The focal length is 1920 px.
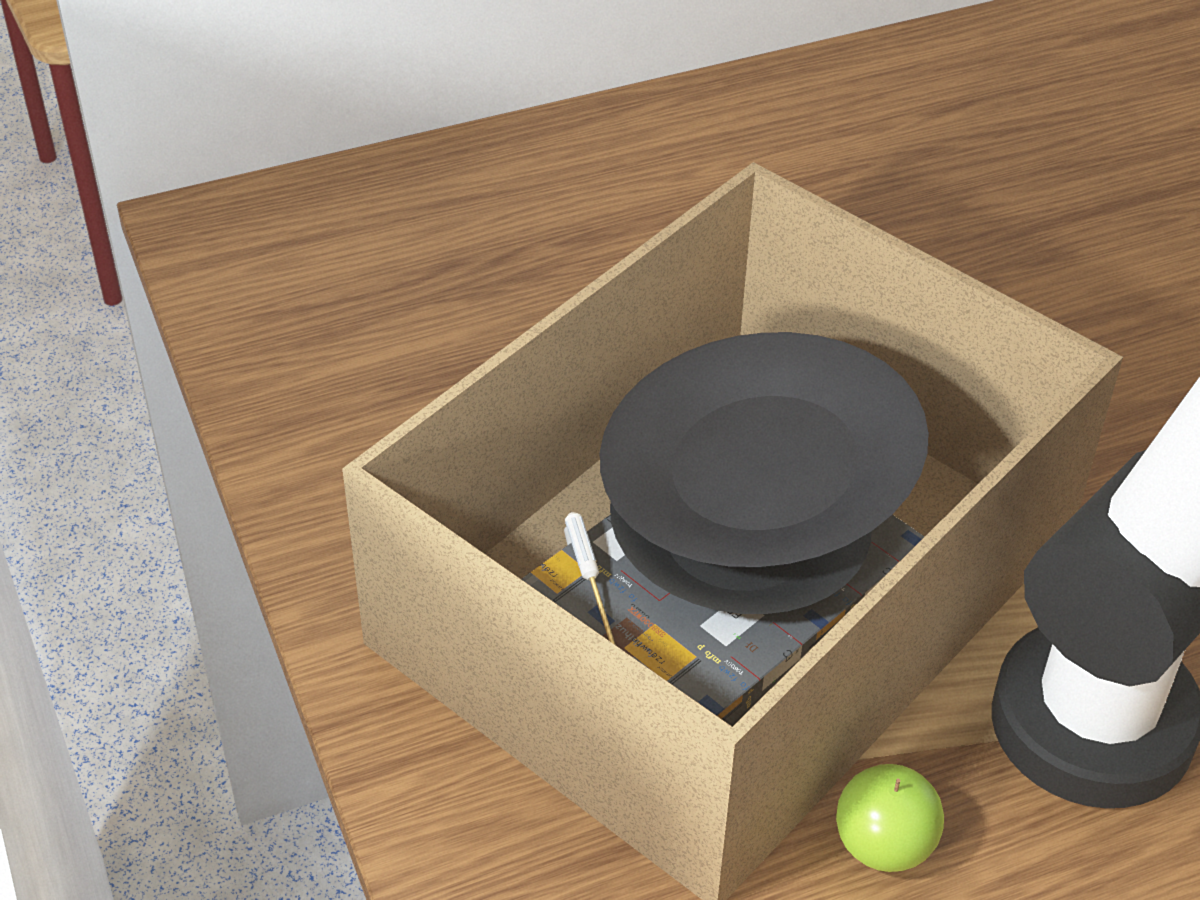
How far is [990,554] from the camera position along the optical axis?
1217 mm

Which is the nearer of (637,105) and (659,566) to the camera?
(659,566)

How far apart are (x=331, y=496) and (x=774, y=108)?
0.579 metres

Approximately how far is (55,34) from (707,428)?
5.292ft

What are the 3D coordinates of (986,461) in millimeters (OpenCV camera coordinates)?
(273, 8, 1358)

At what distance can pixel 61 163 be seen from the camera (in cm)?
311.8

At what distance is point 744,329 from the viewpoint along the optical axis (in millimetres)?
1461

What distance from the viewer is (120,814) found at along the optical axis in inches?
89.29

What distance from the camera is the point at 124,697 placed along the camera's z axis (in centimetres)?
238.5

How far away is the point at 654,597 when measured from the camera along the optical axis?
122.0 cm

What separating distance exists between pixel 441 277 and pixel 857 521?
1.579 ft

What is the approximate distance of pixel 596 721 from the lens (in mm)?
1110

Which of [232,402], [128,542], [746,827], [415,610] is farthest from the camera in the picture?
[128,542]

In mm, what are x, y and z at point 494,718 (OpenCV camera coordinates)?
(-66, 168, 1201)

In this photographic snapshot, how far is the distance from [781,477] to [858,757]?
0.605 ft

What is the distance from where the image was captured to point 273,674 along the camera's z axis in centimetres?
209.0

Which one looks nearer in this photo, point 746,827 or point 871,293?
point 746,827

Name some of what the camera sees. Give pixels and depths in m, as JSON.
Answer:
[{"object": "plate", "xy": [763, 449], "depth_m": 1.259}]
